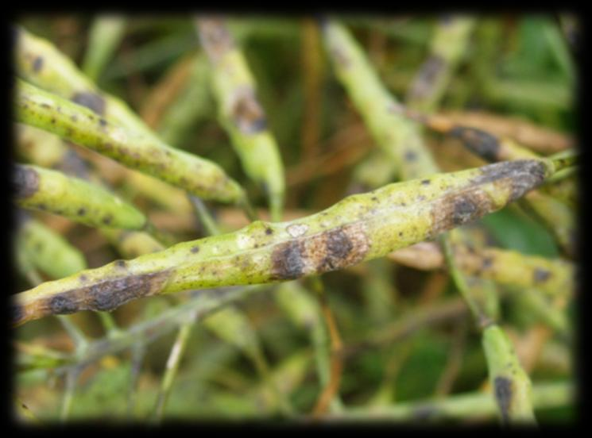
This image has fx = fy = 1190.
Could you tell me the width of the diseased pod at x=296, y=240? 0.5 cm or so.
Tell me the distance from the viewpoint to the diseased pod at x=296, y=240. 11.9 cm or so.
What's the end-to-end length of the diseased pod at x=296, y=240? Somewhere around 5.6 cm.
